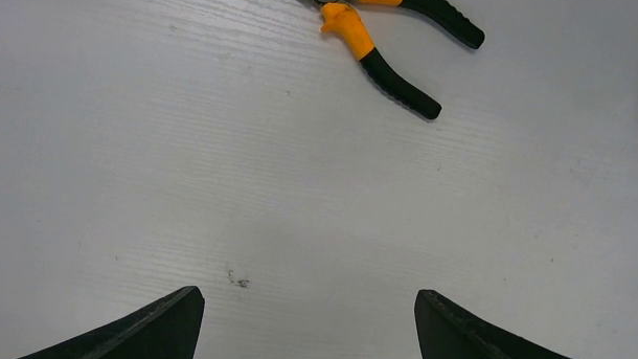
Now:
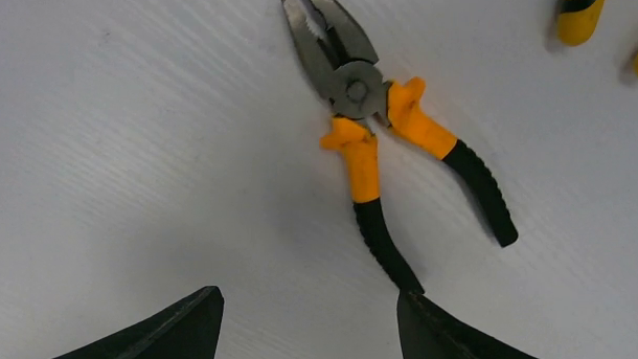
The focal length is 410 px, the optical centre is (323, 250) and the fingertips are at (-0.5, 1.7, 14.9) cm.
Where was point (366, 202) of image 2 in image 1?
[367, 54]
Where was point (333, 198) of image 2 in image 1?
[347, 70]
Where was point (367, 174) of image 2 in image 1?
[359, 33]
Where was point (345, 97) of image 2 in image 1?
out of view
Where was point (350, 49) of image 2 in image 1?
out of view
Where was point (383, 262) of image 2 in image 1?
[401, 97]
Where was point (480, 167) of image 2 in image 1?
out of view
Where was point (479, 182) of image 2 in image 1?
[434, 6]
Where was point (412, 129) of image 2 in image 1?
out of view
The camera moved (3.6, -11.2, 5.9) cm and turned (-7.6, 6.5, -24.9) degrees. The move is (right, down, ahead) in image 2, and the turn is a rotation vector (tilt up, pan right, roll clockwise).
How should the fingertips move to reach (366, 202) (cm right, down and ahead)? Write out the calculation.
In image 1: (367, 54)
Lens distortion: small
Corrected for the turn = (367, 54) rotated by (7.6, -6.5, 24.9) degrees = (418, 18)
Shift in y = 18 − 202 = -184 px
Pixels from centre = 18 − 250 = -232 px
Depth = (focal length × move down − pixels from centre × move ahead) / shift = (410 × (-11.2) − (-232) × 5.9) / (-184) = (-4592 − (-1368.8)) / (-184) = -3223.2 / (-184) = 17.5 cm
Right of the camera = (x − centre x) × depth / focal length = (366 − 323) × 17.5 / 410 = 1.8 cm
Down from the camera = (y − centre y) × depth / focal length = (202 − 250) × 17.5 / 410 = -2.0 cm
Offset = (right, down, depth) − fingertips = (1.8, -2.0, 17.5) − (-0.5, 1.7, 14.9) = (2.3, -3.7, 2.6) cm
Between the fingers? no
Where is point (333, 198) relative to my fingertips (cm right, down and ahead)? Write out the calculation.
In image 1: (347, 70)
Lens distortion: small
Corrected for the turn = (347, 70) rotated by (7.6, -6.5, 24.9) degrees = (392, 24)
Shift in y = 24 − 198 = -174 px
Pixels from centre = 24 − 250 = -226 px
Depth = (focal length × move down − pixels from centre × move ahead) / shift = (410 × (-11.2) − (-226) × 5.9) / (-174) = (-4592 − (-1333.4)) / (-174) = -3258.6 / (-174) = 18.7 cm
Right of the camera = (x − centre x) × depth / focal length = (333 − 323) × 18.7 / 410 = 0.5 cm
Down from the camera = (y − centre y) × depth / focal length = (198 − 250) × 18.7 / 410 = -2.4 cm
Offset = (right, down, depth) − fingertips = (0.5, -2.4, 18.7) − (-0.5, 1.7, 14.9) = (1.0, -4.1, 3.8) cm
Between the fingers? no
